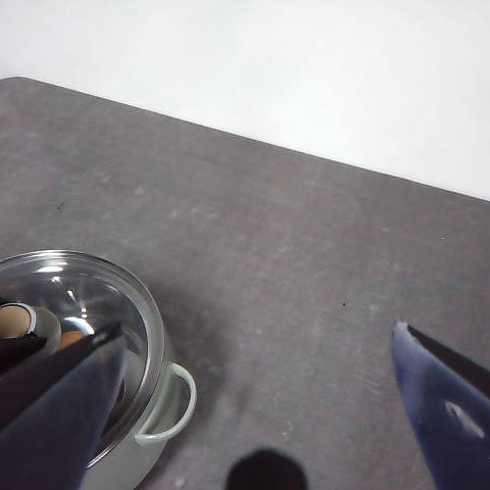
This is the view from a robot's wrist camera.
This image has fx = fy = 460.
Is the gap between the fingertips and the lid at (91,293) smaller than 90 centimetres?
Yes.

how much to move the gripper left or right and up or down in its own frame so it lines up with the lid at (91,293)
17.8 centimetres to the left, 15.5 centimetres down.

